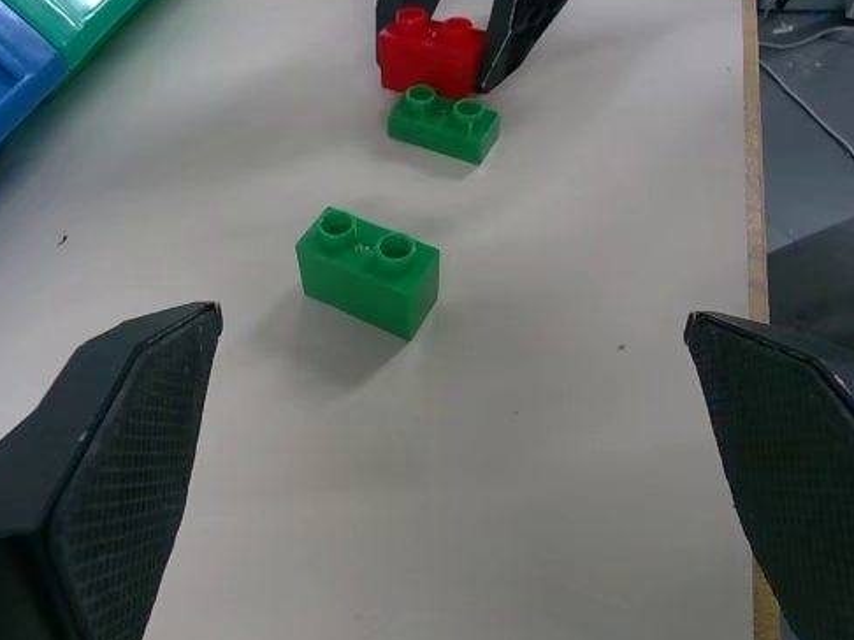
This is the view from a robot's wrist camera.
Need depth of the green block near x=376, y=275 from the camera. Measure in cm.
16.5 centimeters
Longest side of the green block near x=376, y=275 — how long (cm)?
3.7 centimeters
